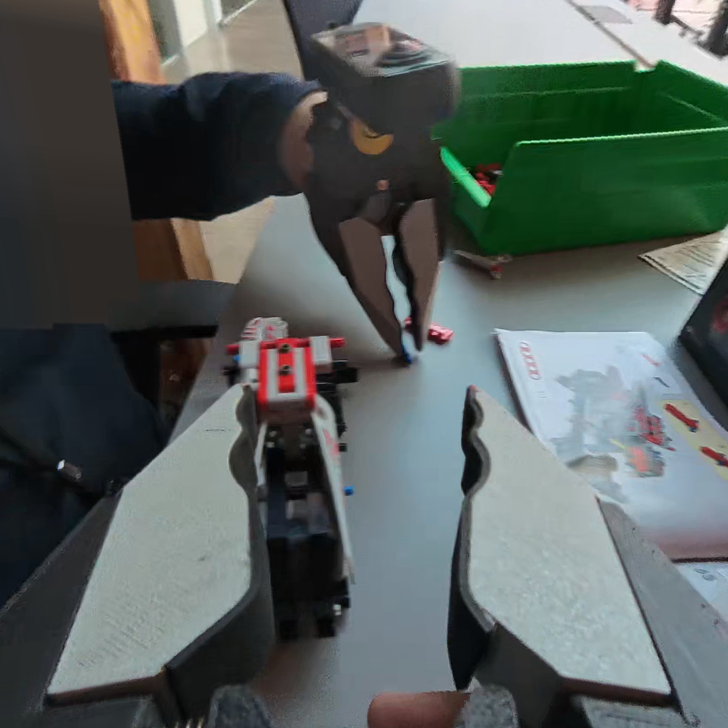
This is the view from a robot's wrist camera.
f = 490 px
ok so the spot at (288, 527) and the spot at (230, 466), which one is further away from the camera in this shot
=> spot at (288, 527)
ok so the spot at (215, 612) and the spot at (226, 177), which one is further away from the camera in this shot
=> spot at (226, 177)
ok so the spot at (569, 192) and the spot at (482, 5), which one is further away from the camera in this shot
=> spot at (482, 5)
